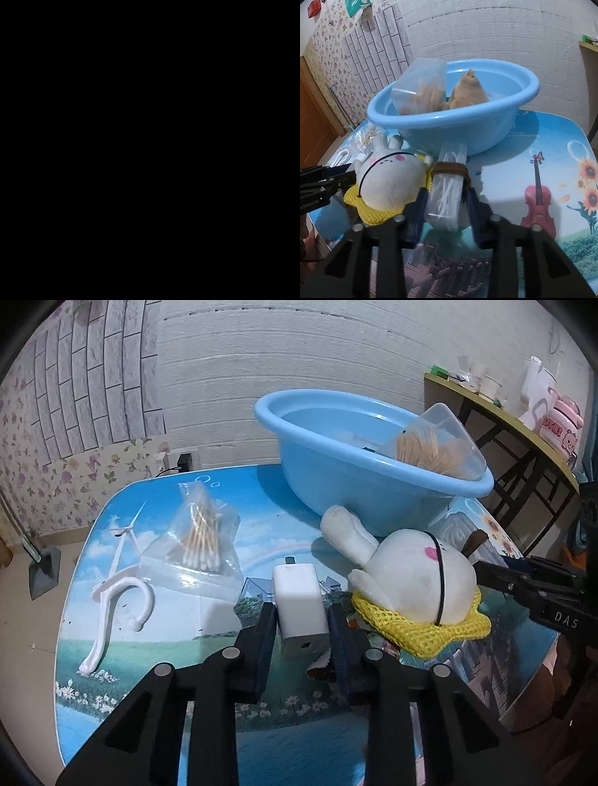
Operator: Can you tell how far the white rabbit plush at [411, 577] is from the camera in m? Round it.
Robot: 0.11 m
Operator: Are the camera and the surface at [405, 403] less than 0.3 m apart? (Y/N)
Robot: N
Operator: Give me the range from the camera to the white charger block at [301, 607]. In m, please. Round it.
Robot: 0.12 m
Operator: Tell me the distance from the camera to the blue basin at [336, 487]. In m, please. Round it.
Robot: 0.17 m
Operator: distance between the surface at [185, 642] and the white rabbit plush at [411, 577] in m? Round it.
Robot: 0.15 m
